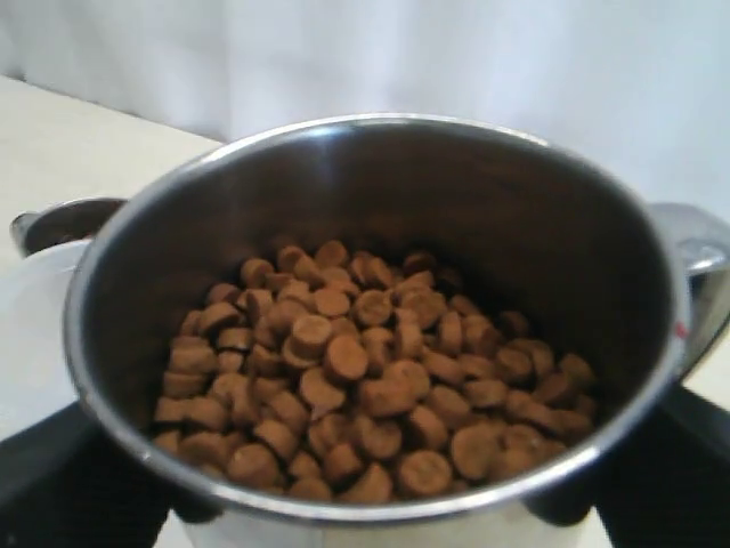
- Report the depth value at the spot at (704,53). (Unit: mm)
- 455mm
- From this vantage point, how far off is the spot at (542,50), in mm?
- 496mm
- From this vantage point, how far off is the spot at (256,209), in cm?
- 12.5cm
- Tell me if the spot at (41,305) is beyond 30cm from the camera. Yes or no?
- no
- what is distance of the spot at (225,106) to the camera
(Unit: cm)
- 65.1cm
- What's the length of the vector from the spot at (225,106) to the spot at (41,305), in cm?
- 45.6cm
